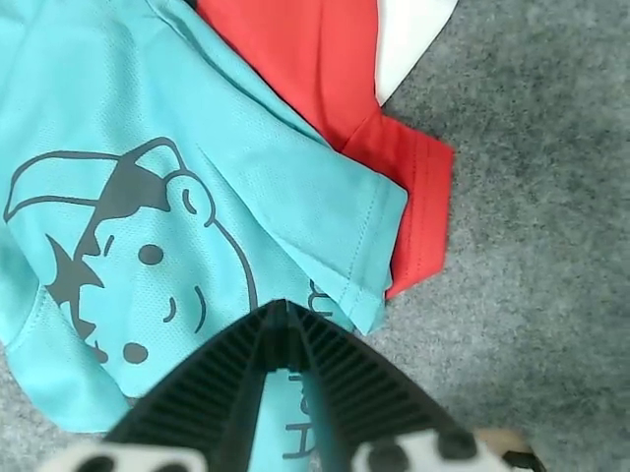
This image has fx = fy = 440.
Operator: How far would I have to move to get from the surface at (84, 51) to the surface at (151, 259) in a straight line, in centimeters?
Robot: 8.9 centimeters or so.
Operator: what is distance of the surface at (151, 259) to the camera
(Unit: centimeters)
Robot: 18.8 centimeters or so.
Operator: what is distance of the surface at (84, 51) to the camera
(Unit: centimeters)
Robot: Depth: 18.2 centimeters.
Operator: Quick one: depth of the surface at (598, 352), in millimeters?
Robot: Looks like 223 millimeters.
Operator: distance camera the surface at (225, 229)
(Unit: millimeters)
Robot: Roughly 191 millimeters.
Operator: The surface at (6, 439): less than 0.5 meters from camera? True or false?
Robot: true
